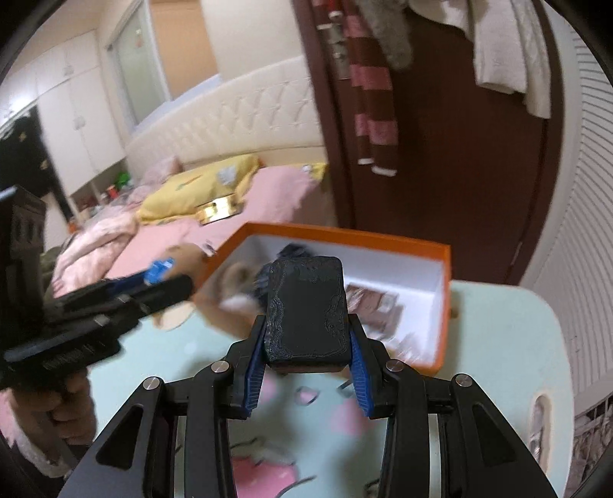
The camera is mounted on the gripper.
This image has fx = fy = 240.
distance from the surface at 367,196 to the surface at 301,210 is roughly 24.1 cm
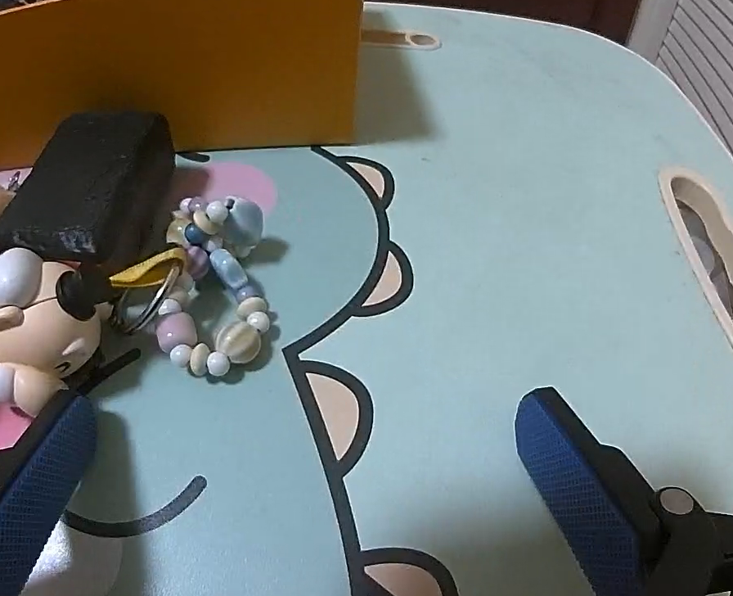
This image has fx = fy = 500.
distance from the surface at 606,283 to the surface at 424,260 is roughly 6.3 cm
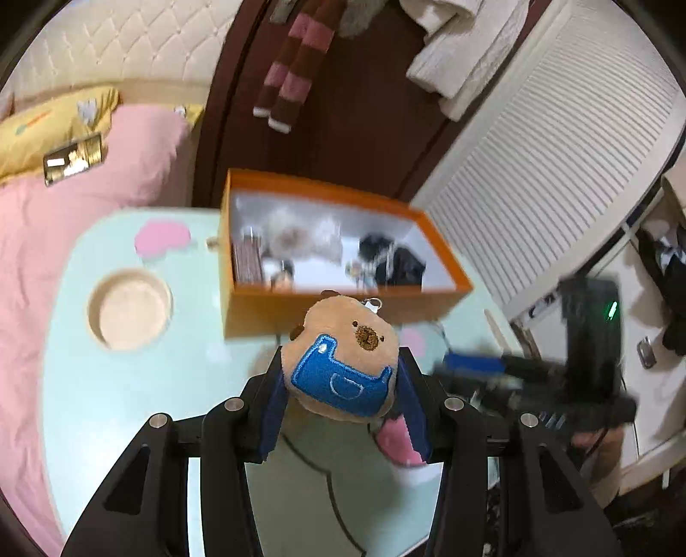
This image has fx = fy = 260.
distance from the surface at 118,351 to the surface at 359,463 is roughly 19.7 cm
